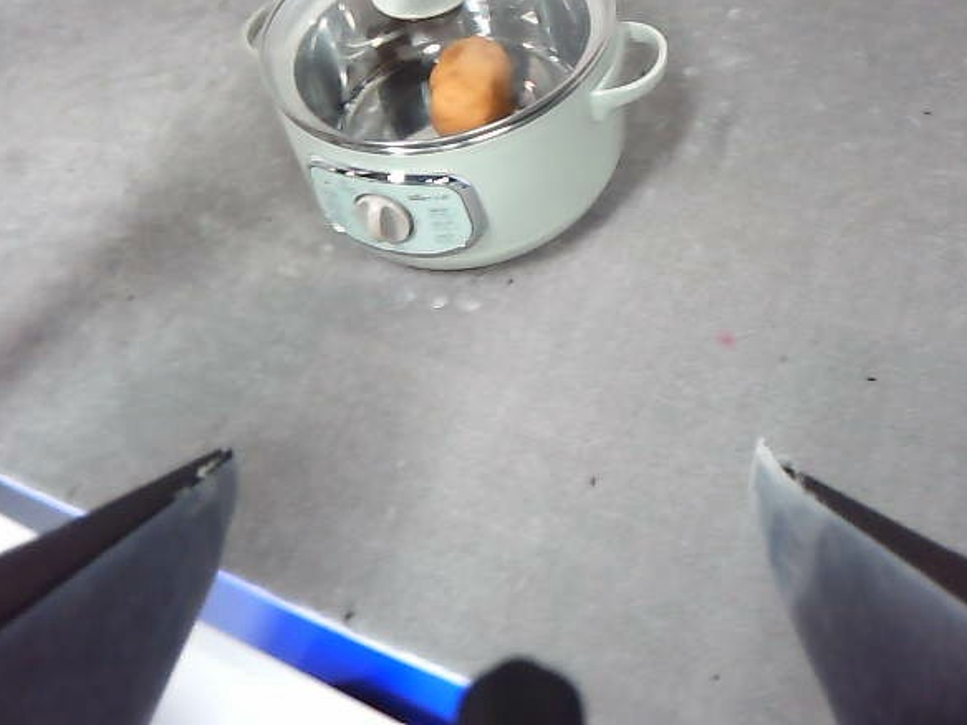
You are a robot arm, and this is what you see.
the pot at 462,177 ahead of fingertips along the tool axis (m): 0.346
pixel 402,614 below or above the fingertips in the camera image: below
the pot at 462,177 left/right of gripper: left
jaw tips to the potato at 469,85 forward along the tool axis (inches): 16.9
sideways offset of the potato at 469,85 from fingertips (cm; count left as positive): 2.7
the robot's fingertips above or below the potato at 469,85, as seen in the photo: below
